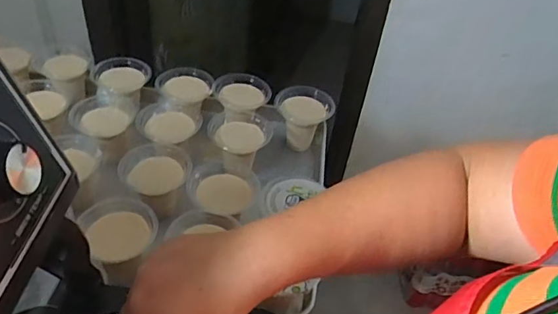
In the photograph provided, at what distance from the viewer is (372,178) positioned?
1.216 feet

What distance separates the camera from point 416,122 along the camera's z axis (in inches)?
52.71

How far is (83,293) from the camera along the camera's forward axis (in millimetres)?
352

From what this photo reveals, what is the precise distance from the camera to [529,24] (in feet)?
3.725

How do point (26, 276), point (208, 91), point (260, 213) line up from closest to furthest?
point (26, 276) → point (260, 213) → point (208, 91)

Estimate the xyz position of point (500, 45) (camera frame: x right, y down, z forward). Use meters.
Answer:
(0.526, -0.264, 1.177)

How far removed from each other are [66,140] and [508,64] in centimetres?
103.3

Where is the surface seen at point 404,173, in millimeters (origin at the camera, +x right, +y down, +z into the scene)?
(95, 13, 372)

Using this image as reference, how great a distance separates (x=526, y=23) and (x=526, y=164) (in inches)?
36.77

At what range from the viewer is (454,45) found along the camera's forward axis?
1185 millimetres

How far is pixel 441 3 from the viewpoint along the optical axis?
1.101 meters

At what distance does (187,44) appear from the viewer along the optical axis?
1.887m

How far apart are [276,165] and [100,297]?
0.403 metres

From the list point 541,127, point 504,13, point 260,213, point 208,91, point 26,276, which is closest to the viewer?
point 26,276

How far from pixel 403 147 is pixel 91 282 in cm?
118.1

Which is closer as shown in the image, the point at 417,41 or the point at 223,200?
the point at 223,200

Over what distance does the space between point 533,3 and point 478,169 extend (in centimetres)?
89.7

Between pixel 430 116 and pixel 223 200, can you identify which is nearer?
pixel 223 200

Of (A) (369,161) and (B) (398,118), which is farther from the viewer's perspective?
(A) (369,161)

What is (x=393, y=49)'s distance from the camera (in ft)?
3.852

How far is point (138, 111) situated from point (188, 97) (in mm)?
91

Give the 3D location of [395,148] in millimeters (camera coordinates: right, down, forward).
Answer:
(339, -25, 1432)

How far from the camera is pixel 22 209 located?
27.2cm
